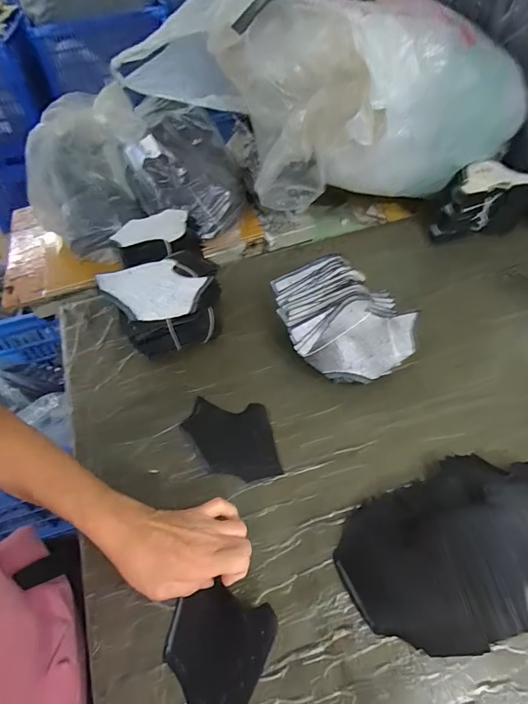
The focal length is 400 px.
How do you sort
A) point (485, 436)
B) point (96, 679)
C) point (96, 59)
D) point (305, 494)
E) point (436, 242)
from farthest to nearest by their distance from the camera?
point (96, 59), point (436, 242), point (485, 436), point (305, 494), point (96, 679)

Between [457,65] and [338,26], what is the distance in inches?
6.92

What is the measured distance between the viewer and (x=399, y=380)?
537 millimetres

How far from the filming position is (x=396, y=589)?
352mm

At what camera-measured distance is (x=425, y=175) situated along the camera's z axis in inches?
26.82

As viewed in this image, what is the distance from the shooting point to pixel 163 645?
0.333 meters

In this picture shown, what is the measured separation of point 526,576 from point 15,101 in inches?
95.63

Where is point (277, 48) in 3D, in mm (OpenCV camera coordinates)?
(18, -423, 607)

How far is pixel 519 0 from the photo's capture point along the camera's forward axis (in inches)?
27.63

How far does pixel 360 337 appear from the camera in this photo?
502mm

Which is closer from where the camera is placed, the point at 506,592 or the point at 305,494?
the point at 506,592

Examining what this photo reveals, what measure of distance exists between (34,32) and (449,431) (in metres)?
2.452

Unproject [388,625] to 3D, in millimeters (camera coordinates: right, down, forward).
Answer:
(114, 253, 344)

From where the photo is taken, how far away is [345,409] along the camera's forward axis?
50.6 centimetres

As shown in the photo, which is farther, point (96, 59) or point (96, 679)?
point (96, 59)

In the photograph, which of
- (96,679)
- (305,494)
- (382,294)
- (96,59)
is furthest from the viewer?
(96,59)

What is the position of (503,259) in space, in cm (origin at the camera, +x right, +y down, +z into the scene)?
(39.6, -14.9, 68.5)

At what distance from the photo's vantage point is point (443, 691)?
0.314m

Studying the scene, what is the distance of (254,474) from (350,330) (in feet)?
0.693

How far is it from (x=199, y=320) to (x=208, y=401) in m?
0.107

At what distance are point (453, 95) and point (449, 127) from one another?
3.8 cm

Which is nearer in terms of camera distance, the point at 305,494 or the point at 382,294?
the point at 305,494

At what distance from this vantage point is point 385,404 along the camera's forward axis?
0.512 meters
